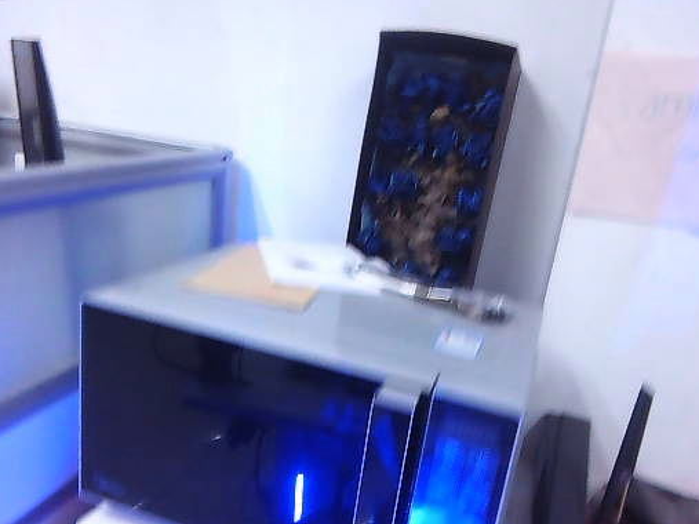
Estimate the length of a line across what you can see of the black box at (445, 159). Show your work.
Real size ≈ 21.3 cm
Endpoints: (363, 146), (496, 168)
Apparent size = sqrt((496 - 363)^2 + (168 - 146)^2) = 135 px
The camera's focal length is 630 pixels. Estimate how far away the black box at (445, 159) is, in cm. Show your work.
Distance from the camera = focal length * real size / apparent size = 630 * 21.3 / 135 = 99.4 cm
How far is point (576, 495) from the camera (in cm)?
72.2
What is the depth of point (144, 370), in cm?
64.5
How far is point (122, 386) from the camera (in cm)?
66.0
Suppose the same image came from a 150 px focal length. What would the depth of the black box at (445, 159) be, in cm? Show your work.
Distance from the camera = focal length * real size / apparent size = 150 * 21.3 / 135 = 23.7 cm
